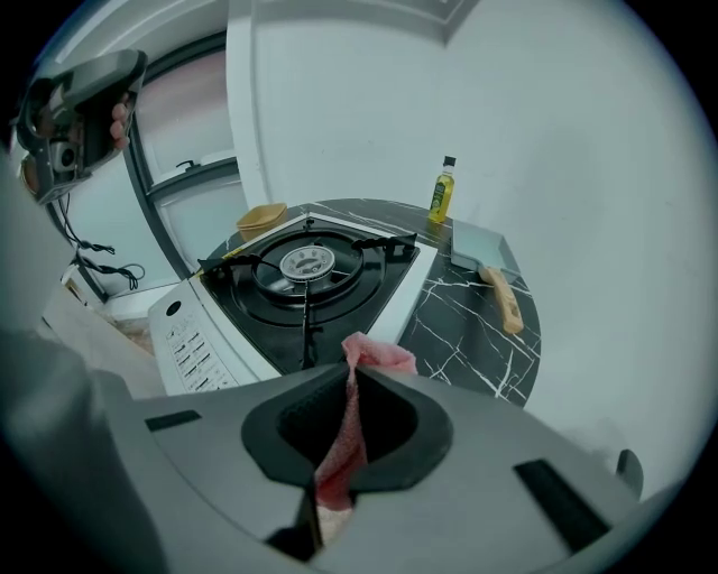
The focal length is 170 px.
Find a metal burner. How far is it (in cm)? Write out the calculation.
Location: (305, 262)
Opposite edges: (281, 270), (334, 258)
Size in pixels = √((334 - 281)² + (270 - 258)²) = 54 px
Physical size ≈ 6.8 cm
Depth = focal length · physical size / size in pixels = 170 · 6.8 / 54 = 21.4 cm
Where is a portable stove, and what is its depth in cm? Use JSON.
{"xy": [348, 294], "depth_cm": 16.5}
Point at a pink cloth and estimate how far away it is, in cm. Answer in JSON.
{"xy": [379, 357], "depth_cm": 11.1}
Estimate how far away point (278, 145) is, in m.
0.640
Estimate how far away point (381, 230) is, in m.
0.461
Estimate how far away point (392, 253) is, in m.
0.216
